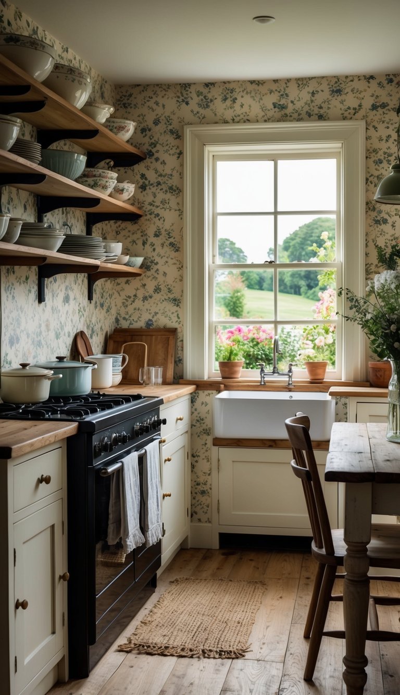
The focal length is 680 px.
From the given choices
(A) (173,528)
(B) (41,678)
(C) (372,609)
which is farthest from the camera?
(A) (173,528)

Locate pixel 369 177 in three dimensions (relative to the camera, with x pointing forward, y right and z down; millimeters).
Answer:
(4031, 1007, -1014)

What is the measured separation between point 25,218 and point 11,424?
1.14 meters

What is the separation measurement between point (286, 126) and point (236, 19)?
3.09ft

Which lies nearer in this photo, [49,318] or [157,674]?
[157,674]

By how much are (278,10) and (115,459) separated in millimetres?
2145

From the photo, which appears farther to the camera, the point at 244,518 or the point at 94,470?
the point at 244,518

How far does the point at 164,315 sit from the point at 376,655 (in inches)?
91.1

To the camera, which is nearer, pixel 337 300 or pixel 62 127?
pixel 62 127

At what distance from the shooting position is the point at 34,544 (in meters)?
2.14

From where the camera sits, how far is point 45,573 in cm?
222

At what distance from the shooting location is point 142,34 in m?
3.38

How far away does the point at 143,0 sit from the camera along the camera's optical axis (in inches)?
117

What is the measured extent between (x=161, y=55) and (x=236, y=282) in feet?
4.65

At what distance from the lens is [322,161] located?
13.9ft

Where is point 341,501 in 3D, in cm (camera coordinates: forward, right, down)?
(381, 80, 87)

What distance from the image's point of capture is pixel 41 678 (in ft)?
7.30

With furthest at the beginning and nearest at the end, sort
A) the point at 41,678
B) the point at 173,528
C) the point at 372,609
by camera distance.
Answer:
1. the point at 173,528
2. the point at 372,609
3. the point at 41,678

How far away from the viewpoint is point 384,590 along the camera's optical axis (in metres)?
3.44

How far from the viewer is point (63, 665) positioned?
243cm

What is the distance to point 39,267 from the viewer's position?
3.19 m

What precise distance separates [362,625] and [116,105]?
133 inches

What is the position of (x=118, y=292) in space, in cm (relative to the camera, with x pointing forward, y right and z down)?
(431, -52, -35)
